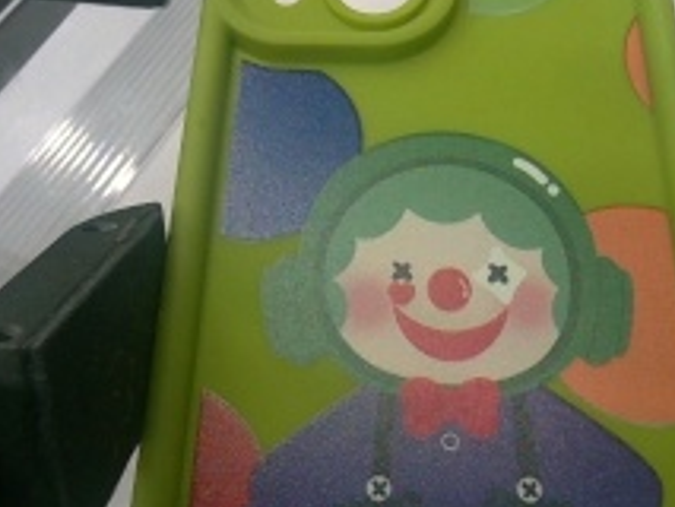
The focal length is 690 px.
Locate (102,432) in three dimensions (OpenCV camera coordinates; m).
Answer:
(-0.024, 0.018, 0.072)

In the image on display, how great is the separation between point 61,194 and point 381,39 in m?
0.244

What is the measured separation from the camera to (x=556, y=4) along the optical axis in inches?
3.81

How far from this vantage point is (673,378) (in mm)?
75

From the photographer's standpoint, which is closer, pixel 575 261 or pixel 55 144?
pixel 575 261

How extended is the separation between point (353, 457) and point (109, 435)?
0.084ft

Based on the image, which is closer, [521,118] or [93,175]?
[521,118]

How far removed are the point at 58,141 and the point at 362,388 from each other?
306 mm

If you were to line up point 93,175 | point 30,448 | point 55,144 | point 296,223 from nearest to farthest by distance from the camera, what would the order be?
point 30,448 → point 296,223 → point 93,175 → point 55,144

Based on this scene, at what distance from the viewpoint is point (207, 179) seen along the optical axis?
0.291 ft

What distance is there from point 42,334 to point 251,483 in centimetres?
2.8

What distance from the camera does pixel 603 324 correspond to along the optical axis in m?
0.079

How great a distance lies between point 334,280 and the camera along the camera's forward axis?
0.083 m

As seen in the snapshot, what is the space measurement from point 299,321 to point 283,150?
0.023 metres

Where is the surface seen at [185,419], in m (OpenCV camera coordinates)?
(-0.017, 0.019, 0.079)

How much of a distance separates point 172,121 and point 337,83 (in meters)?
0.212

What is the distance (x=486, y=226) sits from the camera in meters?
0.085

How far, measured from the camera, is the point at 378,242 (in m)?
0.085

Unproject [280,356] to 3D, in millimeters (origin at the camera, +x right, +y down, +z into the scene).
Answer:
(-6, 12, 80)

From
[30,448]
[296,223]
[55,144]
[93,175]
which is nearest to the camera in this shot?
[30,448]

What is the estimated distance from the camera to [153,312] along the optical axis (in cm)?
8.2

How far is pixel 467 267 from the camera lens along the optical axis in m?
0.083
